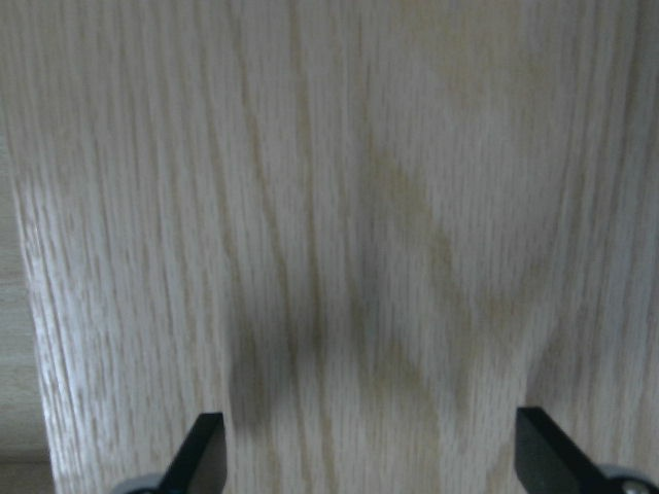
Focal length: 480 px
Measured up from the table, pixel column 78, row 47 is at 0.000 m.
